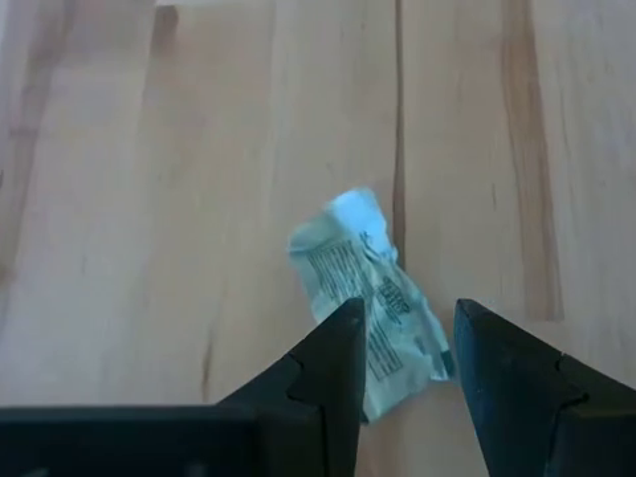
* **in-hand camera vertical offset from the gripper's centerline to the pale green packet at (343, 253):** up by 1.1cm
* **the pale green packet at (343, 253) L/R of the fingertips:** left
* **camera depth of the pale green packet at (343, 253):** 12.0cm
